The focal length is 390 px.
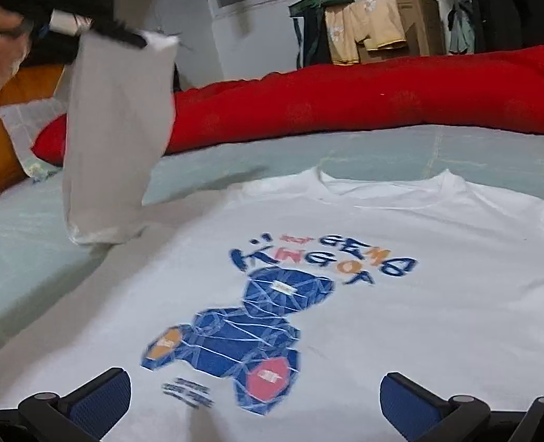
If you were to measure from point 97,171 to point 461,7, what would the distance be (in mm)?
1919

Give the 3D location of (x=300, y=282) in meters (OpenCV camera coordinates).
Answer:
(0.020, 0.043, 0.272)

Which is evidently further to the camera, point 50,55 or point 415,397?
point 50,55

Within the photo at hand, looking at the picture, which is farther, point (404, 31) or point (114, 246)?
point (404, 31)

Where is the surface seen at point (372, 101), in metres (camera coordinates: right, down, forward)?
(0.180, -0.221, 0.668)

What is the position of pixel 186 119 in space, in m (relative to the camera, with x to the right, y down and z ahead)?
(-0.194, -0.238, 0.868)

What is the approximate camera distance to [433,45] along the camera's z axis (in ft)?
5.48

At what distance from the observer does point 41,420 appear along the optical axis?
65 mm

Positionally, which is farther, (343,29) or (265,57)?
(265,57)

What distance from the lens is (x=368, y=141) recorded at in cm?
61.7

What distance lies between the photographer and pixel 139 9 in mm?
2071

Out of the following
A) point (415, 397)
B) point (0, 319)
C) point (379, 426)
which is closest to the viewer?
point (415, 397)

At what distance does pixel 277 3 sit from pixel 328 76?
2.05 metres

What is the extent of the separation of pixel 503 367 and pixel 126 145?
379 millimetres

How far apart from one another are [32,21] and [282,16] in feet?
8.35

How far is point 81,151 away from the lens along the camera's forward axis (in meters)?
0.35

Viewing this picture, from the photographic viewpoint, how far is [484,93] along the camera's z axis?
581 mm

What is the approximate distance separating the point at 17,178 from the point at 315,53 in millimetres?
1482

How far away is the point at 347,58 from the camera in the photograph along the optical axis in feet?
5.79

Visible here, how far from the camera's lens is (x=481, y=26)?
1.21 meters

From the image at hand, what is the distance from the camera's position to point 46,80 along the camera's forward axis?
1.46 m

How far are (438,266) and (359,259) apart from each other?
5.9 centimetres

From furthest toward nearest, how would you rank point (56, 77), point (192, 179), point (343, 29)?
1. point (343, 29)
2. point (56, 77)
3. point (192, 179)
